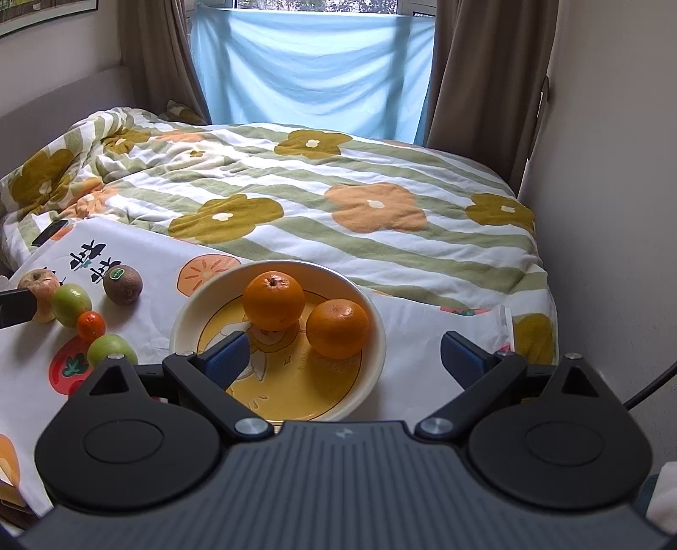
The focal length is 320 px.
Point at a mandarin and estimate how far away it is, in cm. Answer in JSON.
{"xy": [337, 327], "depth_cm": 26.8}
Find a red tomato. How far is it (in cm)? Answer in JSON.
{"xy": [90, 325], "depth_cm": 25.5}
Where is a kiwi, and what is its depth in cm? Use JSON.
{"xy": [123, 285], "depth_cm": 30.0}
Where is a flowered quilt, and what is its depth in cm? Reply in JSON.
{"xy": [412, 222], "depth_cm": 81.6}
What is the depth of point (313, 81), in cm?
139.3
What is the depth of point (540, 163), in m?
1.06
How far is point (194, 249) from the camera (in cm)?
40.6
